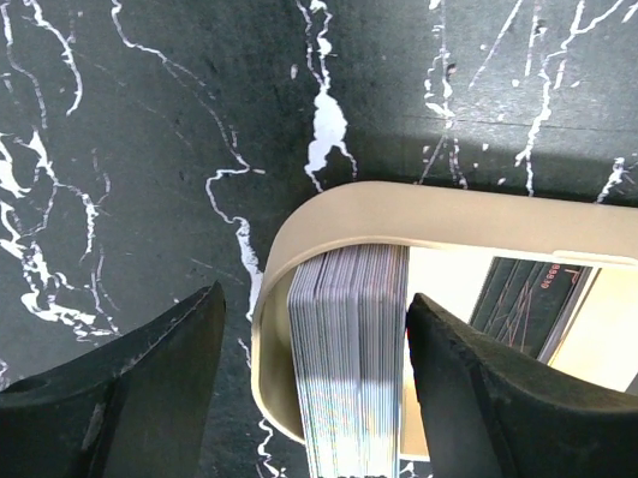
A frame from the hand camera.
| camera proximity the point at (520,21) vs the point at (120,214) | the point at (520,21) |
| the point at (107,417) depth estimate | 68 millimeters |
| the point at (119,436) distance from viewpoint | 72 millimeters |
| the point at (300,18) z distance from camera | 138 millimeters |
